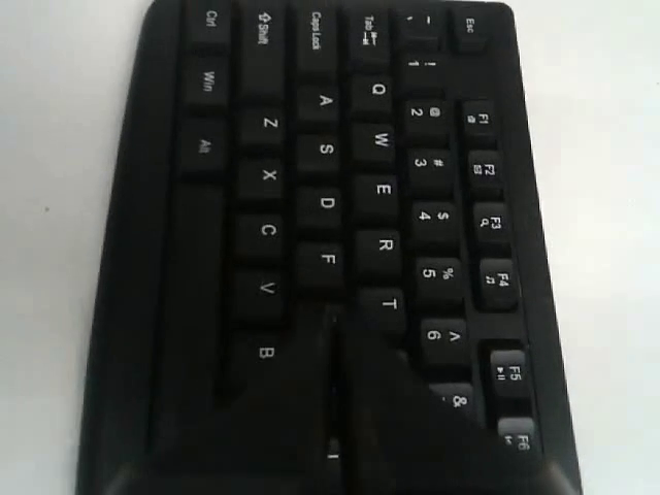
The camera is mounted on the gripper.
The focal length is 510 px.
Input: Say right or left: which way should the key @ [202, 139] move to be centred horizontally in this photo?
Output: right
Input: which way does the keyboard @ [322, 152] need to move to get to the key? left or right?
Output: left
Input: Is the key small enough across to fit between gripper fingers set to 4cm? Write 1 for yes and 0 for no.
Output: 1
